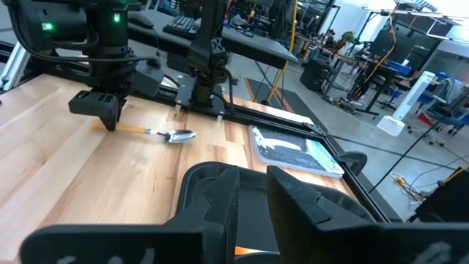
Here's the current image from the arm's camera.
**Question:** Lateral shift needed to align the end effector with the tray at (256, 237)?
A. left: 2.4 centimeters B. right: 2.4 centimeters
**Answer:** B.

**Question:** Up-down offset from the TCP line to the tray at (256, 237), per the wrist camera?
A. up: 20.8 centimeters B. down: 20.8 centimeters
**Answer:** B.

